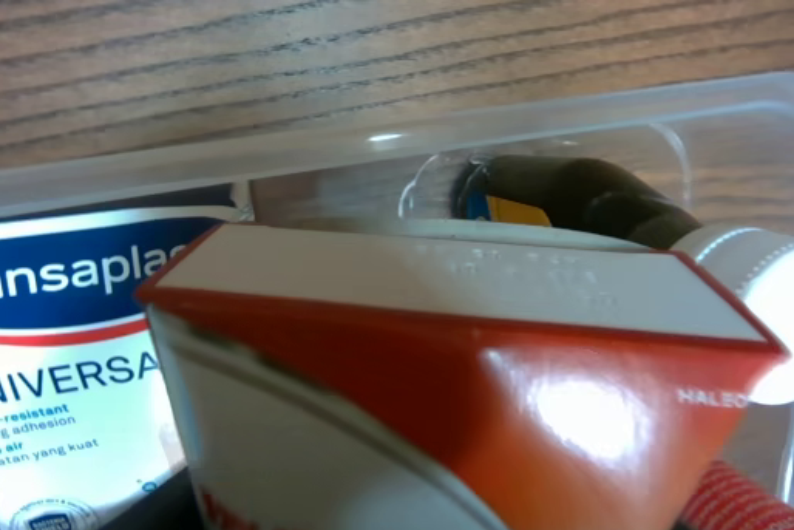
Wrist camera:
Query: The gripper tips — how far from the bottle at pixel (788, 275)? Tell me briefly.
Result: The straight-line distance between the gripper tips and the bottle at pixel (788, 275) is 2.9 in.
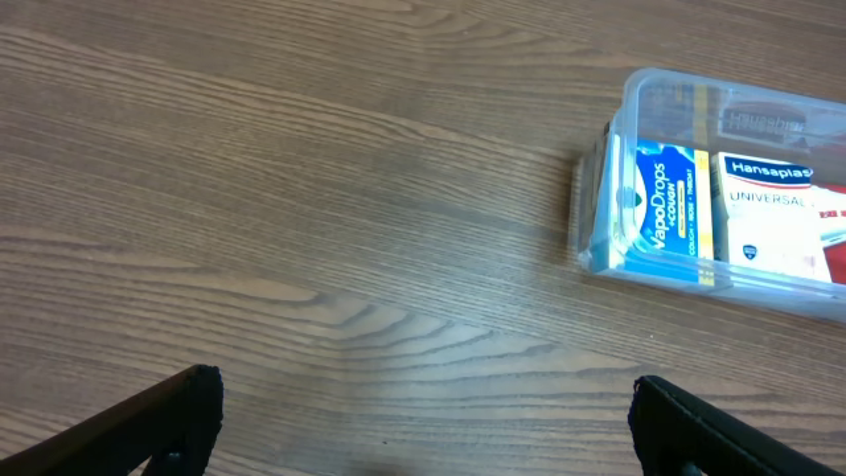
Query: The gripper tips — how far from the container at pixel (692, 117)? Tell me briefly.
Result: The straight-line distance between the gripper tips and the container at pixel (692, 117) is 12.8 in.
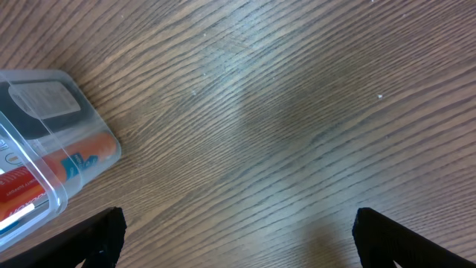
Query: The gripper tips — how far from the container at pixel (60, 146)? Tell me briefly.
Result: The straight-line distance between the gripper tips and the container at pixel (60, 146) is 6.8 in.
